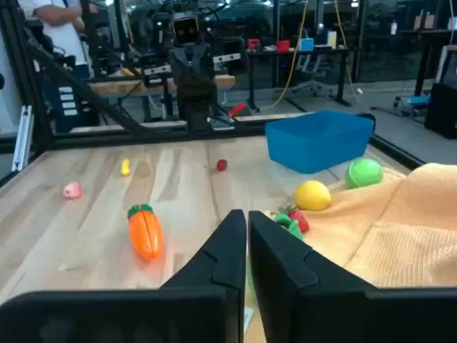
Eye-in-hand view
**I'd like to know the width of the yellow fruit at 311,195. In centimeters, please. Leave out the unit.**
4.7

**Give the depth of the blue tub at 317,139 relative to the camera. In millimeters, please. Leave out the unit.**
517

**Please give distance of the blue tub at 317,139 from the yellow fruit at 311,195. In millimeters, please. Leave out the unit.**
138

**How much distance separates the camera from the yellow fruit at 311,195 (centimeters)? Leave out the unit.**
41.7

